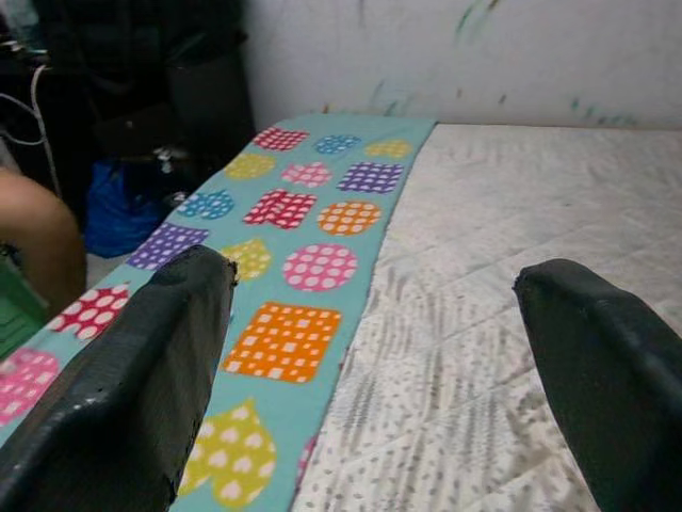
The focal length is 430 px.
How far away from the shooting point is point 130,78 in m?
1.068

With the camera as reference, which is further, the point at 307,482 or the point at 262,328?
the point at 262,328

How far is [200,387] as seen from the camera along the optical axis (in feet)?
0.267

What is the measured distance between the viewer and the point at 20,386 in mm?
591

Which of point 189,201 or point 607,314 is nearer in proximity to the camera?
point 607,314

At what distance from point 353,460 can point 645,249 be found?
594 millimetres

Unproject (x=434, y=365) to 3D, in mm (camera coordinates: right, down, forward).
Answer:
(120, 146, 559)

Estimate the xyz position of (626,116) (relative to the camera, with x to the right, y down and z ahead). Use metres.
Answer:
(0.745, -0.354, 1.129)

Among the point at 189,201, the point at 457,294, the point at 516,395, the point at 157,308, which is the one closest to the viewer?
the point at 157,308

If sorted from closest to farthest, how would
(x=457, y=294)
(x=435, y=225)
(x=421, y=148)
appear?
(x=457, y=294), (x=435, y=225), (x=421, y=148)

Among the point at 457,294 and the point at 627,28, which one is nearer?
the point at 457,294

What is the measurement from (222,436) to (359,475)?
16.6 centimetres

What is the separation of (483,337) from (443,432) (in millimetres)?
157

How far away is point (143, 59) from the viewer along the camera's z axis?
1020 millimetres

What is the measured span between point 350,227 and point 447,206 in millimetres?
206

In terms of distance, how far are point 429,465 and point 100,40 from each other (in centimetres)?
113.8

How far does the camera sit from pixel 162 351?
6.3cm

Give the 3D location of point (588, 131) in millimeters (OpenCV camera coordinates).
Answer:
(644, -314, 1123)

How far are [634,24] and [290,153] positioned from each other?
0.877 meters

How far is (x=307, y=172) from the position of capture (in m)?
1.042

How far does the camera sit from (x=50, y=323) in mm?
691

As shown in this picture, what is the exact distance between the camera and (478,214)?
0.843 meters

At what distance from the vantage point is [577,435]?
0.271 ft
